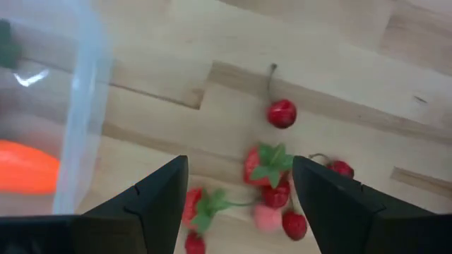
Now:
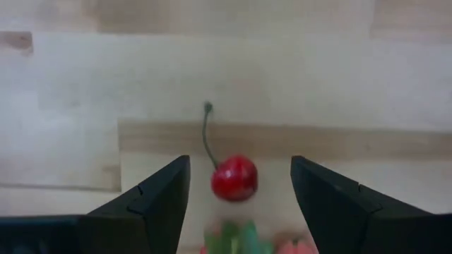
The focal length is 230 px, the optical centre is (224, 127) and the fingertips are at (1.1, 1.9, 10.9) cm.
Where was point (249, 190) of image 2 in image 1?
[288, 122]
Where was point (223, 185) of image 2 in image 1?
[274, 115]
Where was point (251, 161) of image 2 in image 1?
[294, 105]
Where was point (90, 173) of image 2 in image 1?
[182, 91]
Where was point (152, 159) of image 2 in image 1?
[227, 91]
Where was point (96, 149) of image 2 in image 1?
[191, 75]
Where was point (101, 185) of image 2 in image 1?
[186, 101]
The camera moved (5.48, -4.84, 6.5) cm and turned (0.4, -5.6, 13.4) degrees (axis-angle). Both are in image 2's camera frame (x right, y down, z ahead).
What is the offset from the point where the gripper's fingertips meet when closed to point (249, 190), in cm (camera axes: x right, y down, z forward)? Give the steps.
In image 1: (288, 122)
Lens distortion: small
Without the rotation = (288, 122) rotated by (-0.4, 5.6, -13.4) degrees = (310, 106)
Disparity in y = 106 - 190 = -84 px
Pixels from centre = 106 - 127 = -21 px
Depth = (focal length * move down - pixels from centre * move ahead) / disparity = (230 * (-4.84) - (-21) * 6.5) / (-84) = (-1113.2 - (-136.5)) / (-84) = -976.7 / (-84) = 11.6 cm
Right of the camera = (x - centre x) * depth / focal length = (249 - 224) * 11.6 / 230 = 1.3 cm
Down from the camera = (y - centre y) * depth / focal length = (190 - 127) * 11.6 / 230 = 3.2 cm
Offset = (right, down, depth) - fingertips = (1.3, 3.2, 11.6) - (1.1, 1.9, 10.9) = (0.2, 1.3, 0.7) cm
Between the fingers? maybe
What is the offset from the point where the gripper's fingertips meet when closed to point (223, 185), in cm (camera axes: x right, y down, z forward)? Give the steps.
In image 1: (274, 115)
Lens distortion: small
Without the rotation = (274, 115) rotated by (-0.4, 5.6, -13.4) degrees = (294, 102)
Disparity in y = 102 - 185 = -83 px
Pixels from centre = 102 - 127 = -25 px
Depth = (focal length * move down - pixels from centre * move ahead) / disparity = (230 * (-4.84) - (-25) * 6.5) / (-83) = (-1113.2 - (-162.5)) / (-83) = -950.7 / (-83) = 11.5 cm
Right of the camera = (x - centre x) * depth / focal length = (223 - 224) * 11.5 / 230 = -0.1 cm
Down from the camera = (y - centre y) * depth / focal length = (185 - 127) * 11.5 / 230 = 2.9 cm
Offset = (right, down, depth) - fingertips = (-0.1, 2.9, 11.5) - (1.1, 1.9, 10.9) = (-1.2, 1.0, 0.6) cm
Between the fingers? maybe
